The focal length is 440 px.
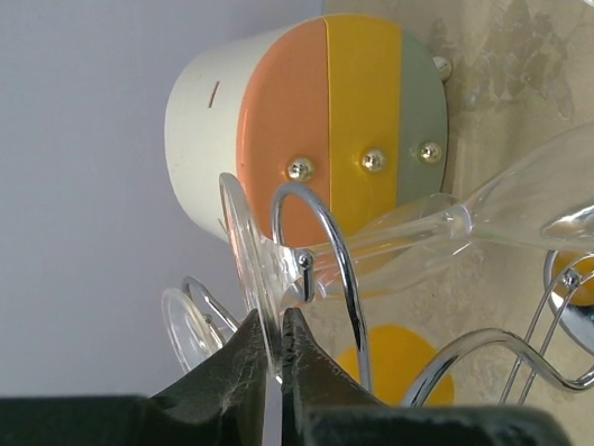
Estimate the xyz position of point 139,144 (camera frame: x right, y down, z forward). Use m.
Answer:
(-0.188, -0.094, 0.528)

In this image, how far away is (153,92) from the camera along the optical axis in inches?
20.40

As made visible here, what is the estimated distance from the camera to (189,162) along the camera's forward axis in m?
0.40

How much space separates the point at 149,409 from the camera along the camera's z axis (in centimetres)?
3.3

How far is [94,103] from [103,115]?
0.048ft

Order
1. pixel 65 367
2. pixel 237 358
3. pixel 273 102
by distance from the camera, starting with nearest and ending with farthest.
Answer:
pixel 237 358
pixel 273 102
pixel 65 367

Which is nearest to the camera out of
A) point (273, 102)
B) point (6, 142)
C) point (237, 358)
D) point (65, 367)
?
point (237, 358)

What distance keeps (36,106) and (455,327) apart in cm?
52.0

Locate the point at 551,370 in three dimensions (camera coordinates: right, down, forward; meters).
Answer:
(0.151, 0.087, 0.252)

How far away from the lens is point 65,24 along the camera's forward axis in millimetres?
450

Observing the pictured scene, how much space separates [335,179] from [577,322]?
0.24m

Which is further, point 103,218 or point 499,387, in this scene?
point 103,218

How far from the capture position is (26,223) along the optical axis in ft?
1.59

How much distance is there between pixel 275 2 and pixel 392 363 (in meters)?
0.47

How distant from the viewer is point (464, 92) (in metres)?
0.44

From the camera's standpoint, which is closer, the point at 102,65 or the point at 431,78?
the point at 431,78

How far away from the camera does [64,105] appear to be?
0.47 metres

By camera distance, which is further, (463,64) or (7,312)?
(7,312)

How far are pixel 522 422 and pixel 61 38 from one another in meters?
0.53

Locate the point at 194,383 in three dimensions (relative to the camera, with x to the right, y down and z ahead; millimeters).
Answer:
(-20, 31, 82)

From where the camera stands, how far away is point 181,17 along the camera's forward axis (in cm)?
50.9

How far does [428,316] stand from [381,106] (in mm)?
283

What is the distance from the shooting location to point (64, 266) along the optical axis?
1.715 feet
